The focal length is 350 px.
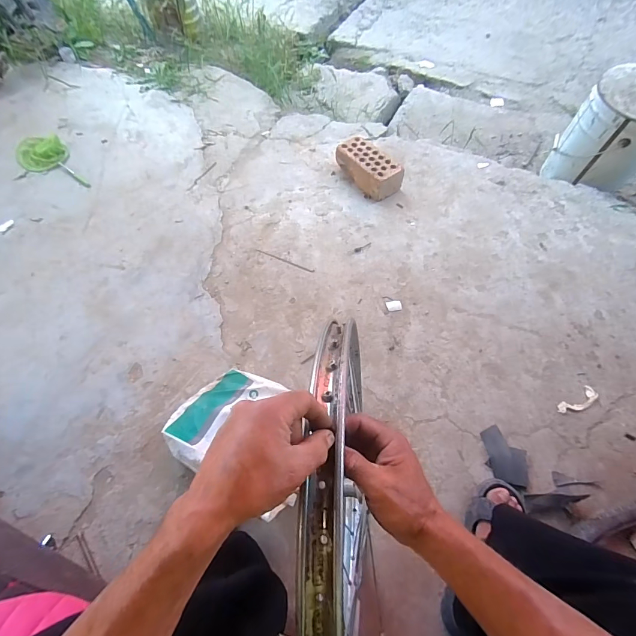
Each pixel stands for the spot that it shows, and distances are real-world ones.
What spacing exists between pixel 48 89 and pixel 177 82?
52.6 cm

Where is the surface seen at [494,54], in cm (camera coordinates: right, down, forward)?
(89.3, -133.7, 179.3)

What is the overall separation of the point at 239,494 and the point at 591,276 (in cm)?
112.6

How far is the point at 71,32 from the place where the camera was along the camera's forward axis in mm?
1628

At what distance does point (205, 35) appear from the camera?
6.098ft

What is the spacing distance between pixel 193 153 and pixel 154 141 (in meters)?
0.166

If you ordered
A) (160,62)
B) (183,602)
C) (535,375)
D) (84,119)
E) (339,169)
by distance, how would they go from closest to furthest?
1. (183,602)
2. (535,375)
3. (339,169)
4. (84,119)
5. (160,62)

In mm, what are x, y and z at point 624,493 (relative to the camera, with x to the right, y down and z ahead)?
(634, 363, 731)

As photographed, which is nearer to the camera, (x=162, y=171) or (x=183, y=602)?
(x=183, y=602)

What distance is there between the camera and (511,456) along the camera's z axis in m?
0.764

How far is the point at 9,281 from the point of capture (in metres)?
1.027

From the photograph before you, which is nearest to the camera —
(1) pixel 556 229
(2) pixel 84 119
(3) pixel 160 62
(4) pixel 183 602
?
(4) pixel 183 602

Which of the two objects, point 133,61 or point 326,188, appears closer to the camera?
point 326,188

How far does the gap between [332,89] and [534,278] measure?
1328 mm

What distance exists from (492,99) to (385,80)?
0.510 meters

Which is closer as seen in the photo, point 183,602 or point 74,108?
point 183,602

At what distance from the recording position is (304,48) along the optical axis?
1926 millimetres

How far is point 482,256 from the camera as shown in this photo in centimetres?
103.6

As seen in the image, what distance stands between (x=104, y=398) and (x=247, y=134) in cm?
106.6

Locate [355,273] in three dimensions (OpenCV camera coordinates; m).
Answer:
(0.108, -0.127, 1.021)

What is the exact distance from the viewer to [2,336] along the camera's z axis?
944 millimetres

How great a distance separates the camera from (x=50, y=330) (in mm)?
953

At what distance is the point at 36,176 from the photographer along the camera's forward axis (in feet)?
4.086
